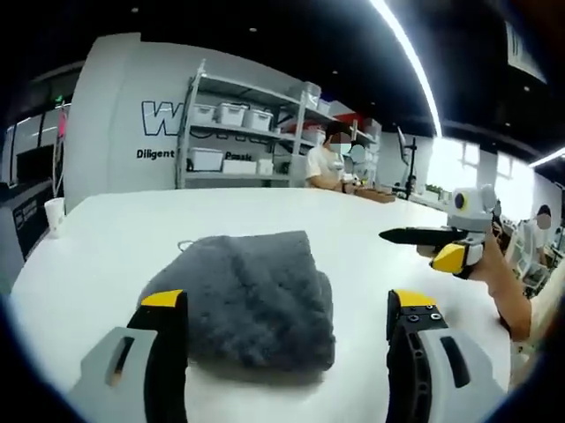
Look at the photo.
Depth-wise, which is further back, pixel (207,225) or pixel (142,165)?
Pixel (142,165)
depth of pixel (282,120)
2.97 m
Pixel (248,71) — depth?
2.31 m
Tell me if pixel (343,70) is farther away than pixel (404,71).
Yes
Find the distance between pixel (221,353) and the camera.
0.11 m
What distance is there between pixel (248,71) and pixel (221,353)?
3.24 m
